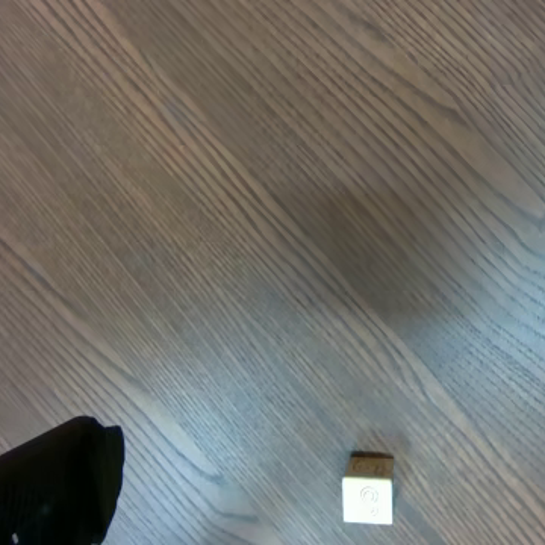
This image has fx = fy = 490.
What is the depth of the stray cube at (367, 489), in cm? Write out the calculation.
Real span ~ 3.0 cm
Endpoints: (342, 488), (391, 490)
Span in the image = sqrt((391 - 342)**2 + (490 - 488)**2) = 49 px
Depth = focal length * real span / span in the image = 490 * 3.0 / 49 = 30.0 cm
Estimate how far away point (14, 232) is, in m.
0.354
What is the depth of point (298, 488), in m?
0.339
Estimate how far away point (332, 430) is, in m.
0.331
